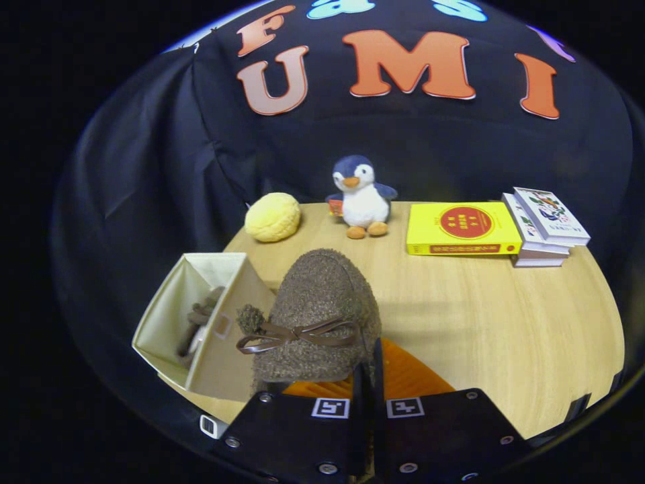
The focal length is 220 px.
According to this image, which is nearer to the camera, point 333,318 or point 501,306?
point 333,318

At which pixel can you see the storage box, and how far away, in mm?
(218, 339), 261 mm

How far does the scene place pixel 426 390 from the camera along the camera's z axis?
0.070 metres

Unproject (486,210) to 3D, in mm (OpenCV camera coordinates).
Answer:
(406, -98, 441)

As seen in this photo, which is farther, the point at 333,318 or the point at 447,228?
the point at 447,228

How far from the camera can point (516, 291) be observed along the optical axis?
314 millimetres

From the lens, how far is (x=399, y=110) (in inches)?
19.54

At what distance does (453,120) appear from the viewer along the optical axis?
0.445 meters

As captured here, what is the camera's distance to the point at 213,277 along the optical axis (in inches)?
17.14

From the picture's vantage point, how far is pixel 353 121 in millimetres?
584

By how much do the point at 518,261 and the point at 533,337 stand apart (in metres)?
0.205

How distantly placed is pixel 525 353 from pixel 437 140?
651 mm

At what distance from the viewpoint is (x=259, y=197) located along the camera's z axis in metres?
1.055

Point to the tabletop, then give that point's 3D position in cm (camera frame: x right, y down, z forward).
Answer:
(471,316), at (27.0, 16.0, 31.9)

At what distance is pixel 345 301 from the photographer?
0.138 meters

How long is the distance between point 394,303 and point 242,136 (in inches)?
36.70

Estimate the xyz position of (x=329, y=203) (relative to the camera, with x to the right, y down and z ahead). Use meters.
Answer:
(0.016, -0.120, 0.590)

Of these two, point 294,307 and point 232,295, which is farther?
point 232,295

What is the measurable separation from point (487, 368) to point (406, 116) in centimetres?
71.9
